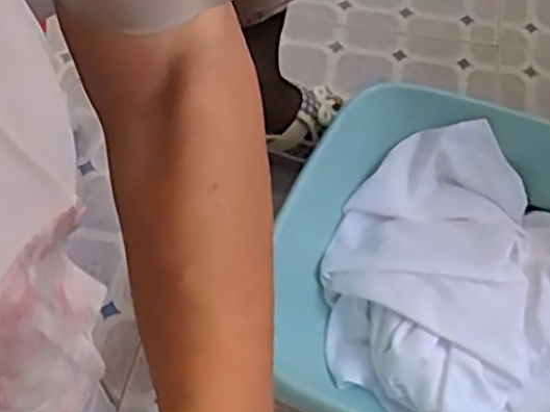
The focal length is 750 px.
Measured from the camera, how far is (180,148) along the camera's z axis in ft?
1.07

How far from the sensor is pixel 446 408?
0.58 metres

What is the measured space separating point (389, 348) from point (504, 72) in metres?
0.41

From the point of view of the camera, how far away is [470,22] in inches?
36.08

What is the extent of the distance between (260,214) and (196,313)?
0.06m

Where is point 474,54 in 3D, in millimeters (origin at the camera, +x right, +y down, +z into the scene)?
(234, -178, 868)

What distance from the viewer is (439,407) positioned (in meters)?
0.58

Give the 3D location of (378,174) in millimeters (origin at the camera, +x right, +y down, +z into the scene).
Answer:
(98, -30, 702)

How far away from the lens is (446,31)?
2.981ft

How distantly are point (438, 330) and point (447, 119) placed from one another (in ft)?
0.69

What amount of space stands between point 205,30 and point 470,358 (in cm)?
37.3

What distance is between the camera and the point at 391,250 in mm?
655

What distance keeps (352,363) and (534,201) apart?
237 mm

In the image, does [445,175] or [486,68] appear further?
[486,68]

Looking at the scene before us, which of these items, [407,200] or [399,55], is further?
[399,55]

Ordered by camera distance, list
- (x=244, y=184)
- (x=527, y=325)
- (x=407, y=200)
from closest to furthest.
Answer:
1. (x=244, y=184)
2. (x=527, y=325)
3. (x=407, y=200)

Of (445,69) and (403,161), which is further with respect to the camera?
(445,69)

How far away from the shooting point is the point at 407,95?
71.5cm

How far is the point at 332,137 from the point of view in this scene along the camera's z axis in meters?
0.72

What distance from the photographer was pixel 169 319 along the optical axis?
1.032ft

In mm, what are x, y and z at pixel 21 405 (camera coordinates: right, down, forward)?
(-68, 54, 208)

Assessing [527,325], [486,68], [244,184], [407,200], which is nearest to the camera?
[244,184]

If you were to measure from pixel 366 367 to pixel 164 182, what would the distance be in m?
0.36
